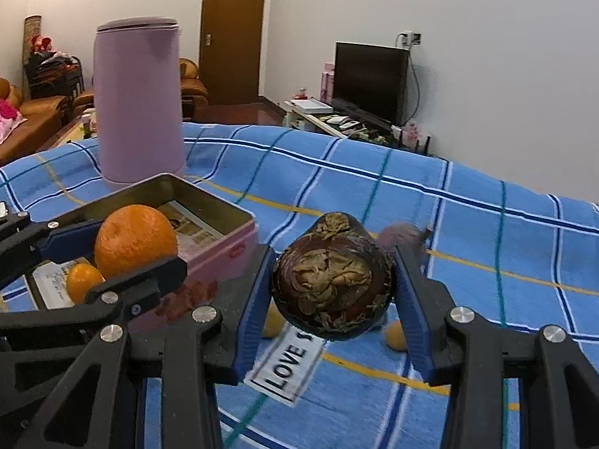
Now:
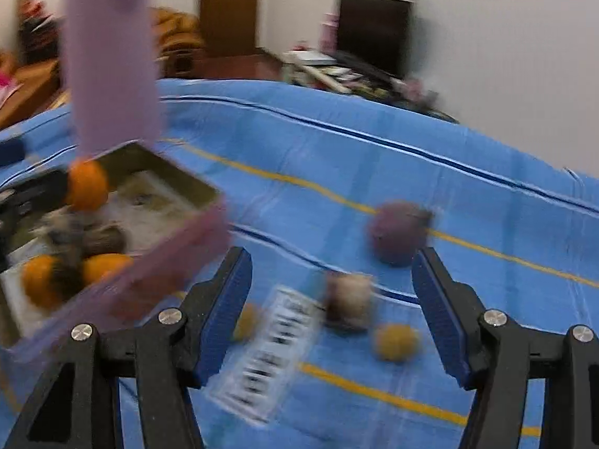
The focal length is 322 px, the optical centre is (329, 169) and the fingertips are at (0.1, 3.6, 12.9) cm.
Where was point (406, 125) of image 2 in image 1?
[404, 163]
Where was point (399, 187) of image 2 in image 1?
[399, 213]
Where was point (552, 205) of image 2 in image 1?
[535, 225]
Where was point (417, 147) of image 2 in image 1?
[415, 182]
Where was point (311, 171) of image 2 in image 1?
[323, 203]
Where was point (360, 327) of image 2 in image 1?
[373, 325]
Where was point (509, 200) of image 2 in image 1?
[496, 222]
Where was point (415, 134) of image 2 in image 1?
[412, 170]
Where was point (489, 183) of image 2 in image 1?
[477, 209]
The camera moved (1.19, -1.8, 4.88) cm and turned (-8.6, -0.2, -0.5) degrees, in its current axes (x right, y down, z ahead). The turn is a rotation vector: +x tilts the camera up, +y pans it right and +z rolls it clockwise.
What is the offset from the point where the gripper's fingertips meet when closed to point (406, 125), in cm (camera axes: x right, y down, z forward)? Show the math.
Same point in image 1: (404, 163)
Lens distortion: too large to triangulate
Estimated depth ≈ 34.6 cm
Right of the camera ≈ 8.5 cm
Down from the camera ≈ -4.9 cm
From the fingertips = (right, down, depth) - fingertips = (8.5, -4.9, 34.6) - (0.1, 3.6, 12.9) = (8.4, -8.5, 21.7) cm
Would closing now pinch that exact spot? no
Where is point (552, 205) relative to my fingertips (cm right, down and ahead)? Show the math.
Same point in image 1: (535, 225)
Lens distortion: too large to triangulate
Estimated depth ≈ 26.8 cm
Right of the camera ≈ 22.6 cm
Down from the camera ≈ 3.7 cm
From the fingertips = (right, down, depth) - fingertips = (22.6, 3.7, 26.8) - (0.1, 3.6, 12.9) = (22.5, 0.1, 13.9) cm
Would closing now pinch that exact spot? no
